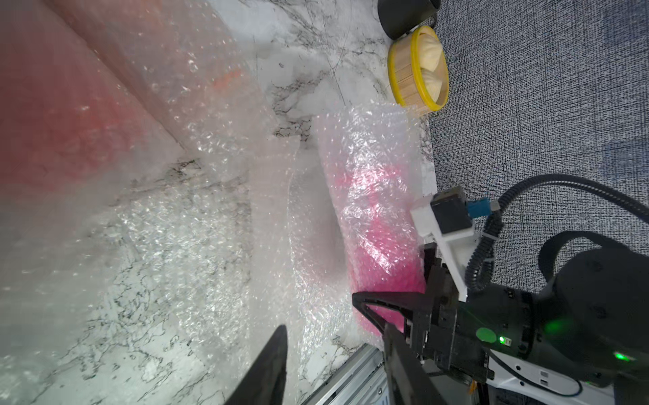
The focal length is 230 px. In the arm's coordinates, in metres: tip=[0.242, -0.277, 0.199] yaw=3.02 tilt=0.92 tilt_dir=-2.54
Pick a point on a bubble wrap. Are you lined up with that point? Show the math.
Bubble wrap: at (196, 245)
Going straight down, the gripper lands at: (331, 334)
Offset right in the image ≈ -0.006 m
Offset up in the image ≈ 0.026 m
Image right, in the arm's axes = (cos(yaw), sin(yaw)) = (cos(3.02), sin(3.02)) = (-0.993, 0.121)
Image up, in the arm's axes = (-sin(yaw), cos(yaw)) = (-0.121, -0.993)
Move = offset right · image right + offset up · image up = -0.006 · (-0.993, 0.121) + 0.026 · (-0.121, -0.993) = (0.003, -0.027) m
New position = tip + move = (0.242, -0.277) + (0.003, -0.027) = (0.245, -0.304) m
Distance to move = √(0.003² + (-0.027)²) = 0.027 m
Lined up (within 0.02 m)? 0.027 ≥ 0.02, so no
